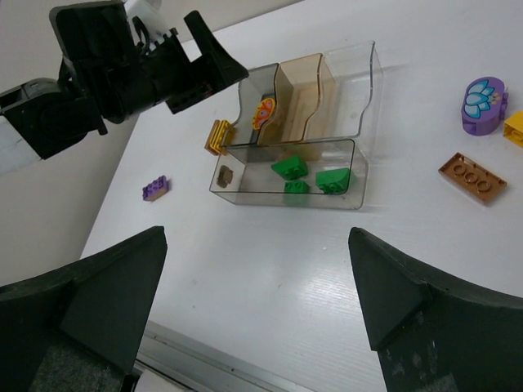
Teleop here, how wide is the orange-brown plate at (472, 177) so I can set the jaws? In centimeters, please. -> The orange-brown plate at (472, 177): about 3.4 centimeters.
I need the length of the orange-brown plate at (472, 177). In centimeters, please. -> It comes to about 6.6 centimeters.
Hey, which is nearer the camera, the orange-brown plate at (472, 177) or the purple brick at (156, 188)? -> Looks like the orange-brown plate.
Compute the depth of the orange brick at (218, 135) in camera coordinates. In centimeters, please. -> About 60.6 centimeters.
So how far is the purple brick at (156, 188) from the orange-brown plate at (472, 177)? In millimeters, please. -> Close to 556 millimeters.
